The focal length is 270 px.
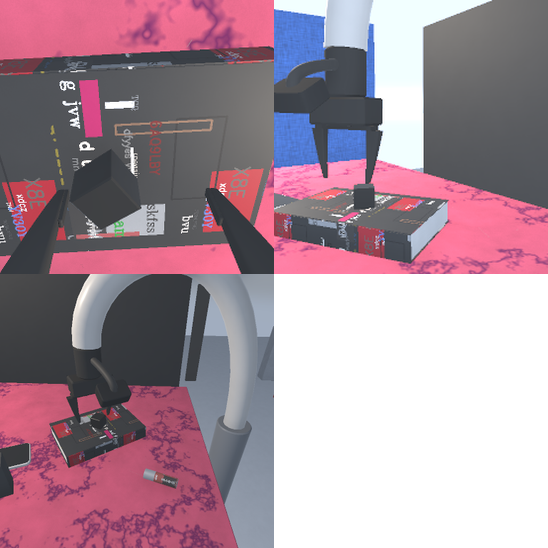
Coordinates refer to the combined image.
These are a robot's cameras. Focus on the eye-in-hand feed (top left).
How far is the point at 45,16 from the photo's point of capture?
151 mm

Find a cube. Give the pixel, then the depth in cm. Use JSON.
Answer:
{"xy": [105, 190], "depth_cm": 14.0}

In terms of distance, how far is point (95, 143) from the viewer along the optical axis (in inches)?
6.23

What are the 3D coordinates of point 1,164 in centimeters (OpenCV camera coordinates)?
(-8.4, 1.7, 15.9)

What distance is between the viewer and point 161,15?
0.515 feet

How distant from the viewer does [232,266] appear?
283 millimetres

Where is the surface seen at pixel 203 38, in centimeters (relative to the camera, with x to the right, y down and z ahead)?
(4.0, -6.1, 16.6)

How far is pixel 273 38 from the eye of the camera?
0.171 m

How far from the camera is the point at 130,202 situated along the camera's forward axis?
0.146m

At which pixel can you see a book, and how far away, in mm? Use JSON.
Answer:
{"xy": [94, 110], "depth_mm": 147}

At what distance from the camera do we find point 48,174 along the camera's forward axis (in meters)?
0.166

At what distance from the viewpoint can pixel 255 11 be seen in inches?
6.36
